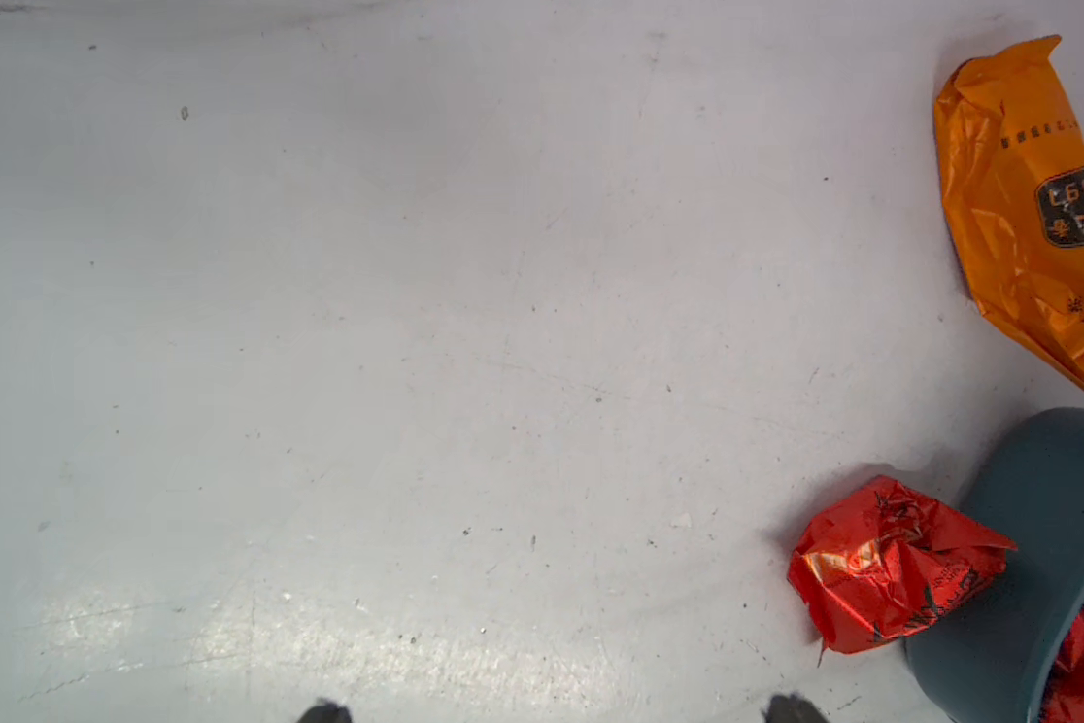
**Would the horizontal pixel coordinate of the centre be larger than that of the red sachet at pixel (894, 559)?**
no

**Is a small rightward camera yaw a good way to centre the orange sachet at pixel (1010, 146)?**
yes

